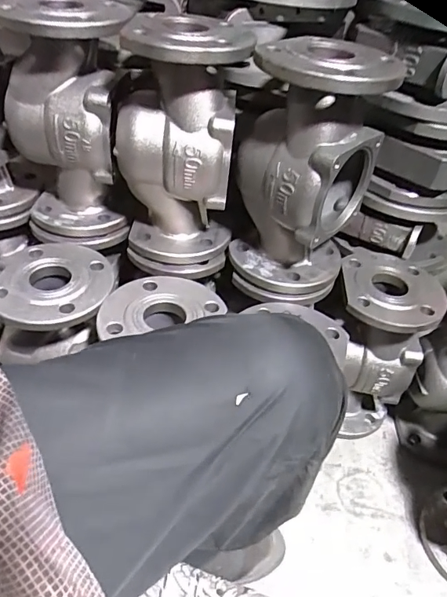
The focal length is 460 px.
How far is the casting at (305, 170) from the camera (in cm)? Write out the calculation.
Edge pixels: (334, 38), (289, 301)
True span ≈ 32.2 cm
Apparent span = √((334 - 289)² + (301 - 38)²) = 267 px
Distance = focal length × true span / apparent span = 460 × 32.2 / 267 = 55.5 cm
